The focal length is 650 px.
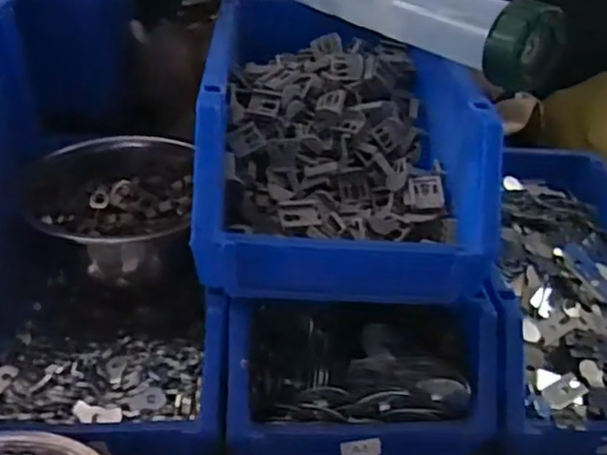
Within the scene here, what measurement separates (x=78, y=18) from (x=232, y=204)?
0.292 m

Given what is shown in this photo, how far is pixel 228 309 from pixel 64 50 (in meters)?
0.351

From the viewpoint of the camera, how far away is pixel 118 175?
2.221ft

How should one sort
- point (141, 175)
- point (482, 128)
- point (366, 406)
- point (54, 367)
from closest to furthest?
point (482, 128)
point (366, 406)
point (54, 367)
point (141, 175)

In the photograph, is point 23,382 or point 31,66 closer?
point 23,382

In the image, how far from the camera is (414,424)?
48.7 centimetres

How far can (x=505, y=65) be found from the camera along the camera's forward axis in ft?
1.475

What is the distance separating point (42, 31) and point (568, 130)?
2.088 ft

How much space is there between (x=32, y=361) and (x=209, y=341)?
0.188 m

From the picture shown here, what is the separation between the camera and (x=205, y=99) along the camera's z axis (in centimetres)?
41.3

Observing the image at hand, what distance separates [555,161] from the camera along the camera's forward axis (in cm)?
73.3

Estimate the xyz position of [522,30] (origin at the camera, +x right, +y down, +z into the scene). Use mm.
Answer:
(147, -133, 436)

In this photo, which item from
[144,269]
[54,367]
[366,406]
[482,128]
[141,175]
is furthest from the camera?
[141,175]

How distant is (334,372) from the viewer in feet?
1.833

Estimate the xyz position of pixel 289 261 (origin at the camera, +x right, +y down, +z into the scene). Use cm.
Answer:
(-0.9, 2.2, 43.6)

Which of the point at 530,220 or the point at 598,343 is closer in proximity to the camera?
the point at 598,343

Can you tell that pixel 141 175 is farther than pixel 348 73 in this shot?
Yes

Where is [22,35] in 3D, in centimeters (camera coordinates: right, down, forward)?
(-27.1, -18.5, 63.4)

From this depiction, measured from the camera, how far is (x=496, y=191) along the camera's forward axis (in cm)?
42.1

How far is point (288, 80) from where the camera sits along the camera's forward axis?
570 mm

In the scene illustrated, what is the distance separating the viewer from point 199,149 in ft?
1.346

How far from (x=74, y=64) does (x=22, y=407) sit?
346mm

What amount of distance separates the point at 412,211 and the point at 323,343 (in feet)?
0.506
